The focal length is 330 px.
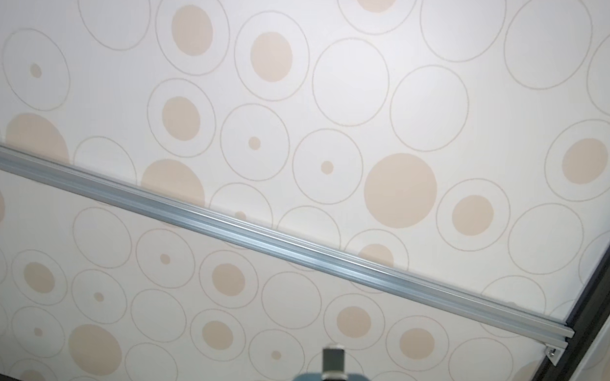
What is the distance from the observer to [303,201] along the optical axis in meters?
0.506

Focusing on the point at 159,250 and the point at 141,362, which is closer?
the point at 159,250

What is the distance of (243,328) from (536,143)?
0.536m

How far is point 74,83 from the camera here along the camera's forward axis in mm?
525

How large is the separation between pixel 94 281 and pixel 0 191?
199 mm

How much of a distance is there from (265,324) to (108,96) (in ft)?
1.352

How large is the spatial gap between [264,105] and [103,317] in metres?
0.477

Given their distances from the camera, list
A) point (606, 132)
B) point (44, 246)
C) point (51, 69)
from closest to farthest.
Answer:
point (606, 132) < point (51, 69) < point (44, 246)

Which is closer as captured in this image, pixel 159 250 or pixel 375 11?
pixel 375 11

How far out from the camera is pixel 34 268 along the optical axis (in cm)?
62.3

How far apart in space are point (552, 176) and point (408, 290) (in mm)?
250

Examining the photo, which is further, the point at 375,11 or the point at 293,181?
the point at 293,181

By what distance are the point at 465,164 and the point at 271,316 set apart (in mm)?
388

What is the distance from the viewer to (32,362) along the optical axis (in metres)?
0.666

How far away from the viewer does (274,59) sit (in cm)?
46.6

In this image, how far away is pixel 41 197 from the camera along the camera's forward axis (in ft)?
1.919

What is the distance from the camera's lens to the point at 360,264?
0.482 metres

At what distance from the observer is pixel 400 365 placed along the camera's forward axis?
1.760ft

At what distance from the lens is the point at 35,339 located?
0.655 meters

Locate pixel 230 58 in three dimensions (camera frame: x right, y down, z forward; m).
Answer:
(-0.098, -0.166, 0.477)

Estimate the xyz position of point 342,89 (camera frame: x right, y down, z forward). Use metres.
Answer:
(0.053, -0.127, 0.459)

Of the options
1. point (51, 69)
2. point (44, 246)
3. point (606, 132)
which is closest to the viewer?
point (606, 132)

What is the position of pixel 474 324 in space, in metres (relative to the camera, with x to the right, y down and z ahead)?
(0.276, 0.203, 0.497)
